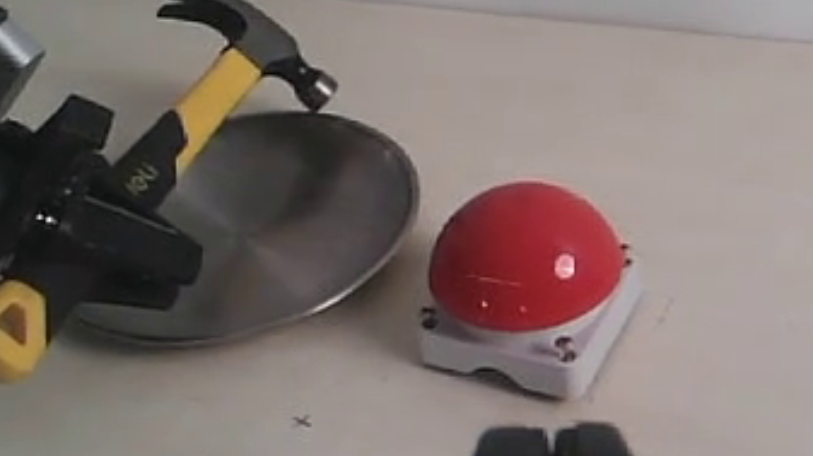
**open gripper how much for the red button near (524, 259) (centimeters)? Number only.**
8.8

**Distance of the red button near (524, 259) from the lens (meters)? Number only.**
0.528

